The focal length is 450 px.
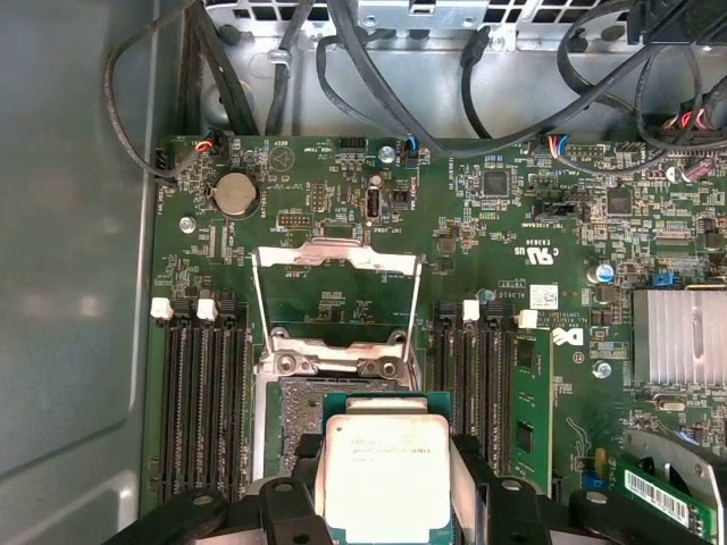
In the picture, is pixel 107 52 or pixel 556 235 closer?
pixel 107 52

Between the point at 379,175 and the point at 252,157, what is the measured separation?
0.203ft

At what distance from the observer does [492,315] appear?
0.631 ft

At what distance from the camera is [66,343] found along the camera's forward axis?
160 mm

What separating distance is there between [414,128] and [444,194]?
4.1 cm

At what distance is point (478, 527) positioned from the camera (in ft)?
0.364

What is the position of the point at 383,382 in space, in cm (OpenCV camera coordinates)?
(1.0, 4.7, 20.3)

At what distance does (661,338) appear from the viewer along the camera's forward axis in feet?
0.633

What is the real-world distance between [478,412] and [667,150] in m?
0.146

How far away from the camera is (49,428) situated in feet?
0.496

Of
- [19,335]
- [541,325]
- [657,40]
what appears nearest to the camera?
[19,335]

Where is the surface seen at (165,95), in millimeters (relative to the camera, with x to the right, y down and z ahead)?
(-97, -90, 222)

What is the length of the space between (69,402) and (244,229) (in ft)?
0.327

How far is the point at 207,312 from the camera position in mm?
195

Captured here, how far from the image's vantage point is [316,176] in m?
0.215

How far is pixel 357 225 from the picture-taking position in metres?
0.213

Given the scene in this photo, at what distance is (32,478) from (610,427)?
22.8cm

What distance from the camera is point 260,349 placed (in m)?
0.209

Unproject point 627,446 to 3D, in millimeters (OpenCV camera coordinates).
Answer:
(107, 68, 178)

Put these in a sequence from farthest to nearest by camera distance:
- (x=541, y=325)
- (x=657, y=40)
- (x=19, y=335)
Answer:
(x=541, y=325)
(x=657, y=40)
(x=19, y=335)

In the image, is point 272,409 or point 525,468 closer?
point 525,468

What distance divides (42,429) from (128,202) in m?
0.098

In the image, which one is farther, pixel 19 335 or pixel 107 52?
pixel 107 52
